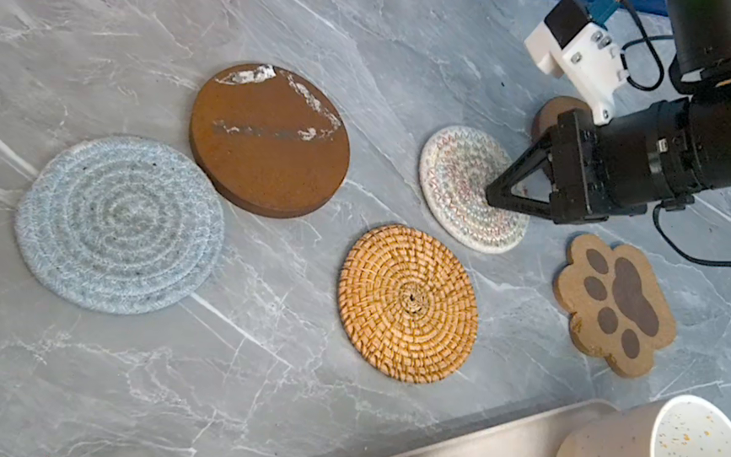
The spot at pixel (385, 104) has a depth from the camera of 0.47 metres.
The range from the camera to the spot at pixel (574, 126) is 0.36 metres.
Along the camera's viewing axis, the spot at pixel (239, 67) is 0.41 metres out.
